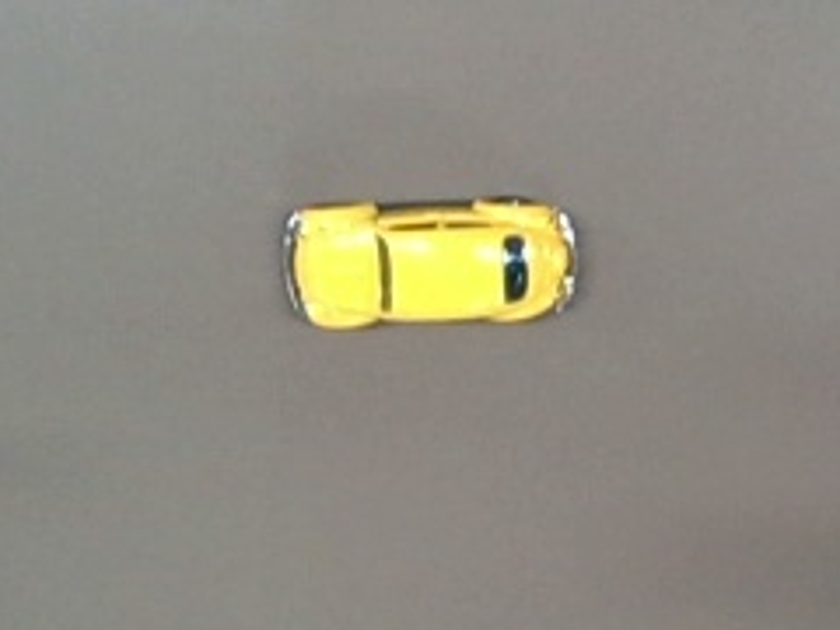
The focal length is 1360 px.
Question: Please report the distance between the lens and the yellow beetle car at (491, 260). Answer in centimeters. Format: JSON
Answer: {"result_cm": 50.7}

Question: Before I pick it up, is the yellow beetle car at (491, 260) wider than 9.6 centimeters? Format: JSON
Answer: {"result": false}

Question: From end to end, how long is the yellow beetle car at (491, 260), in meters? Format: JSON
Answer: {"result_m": 0.111}

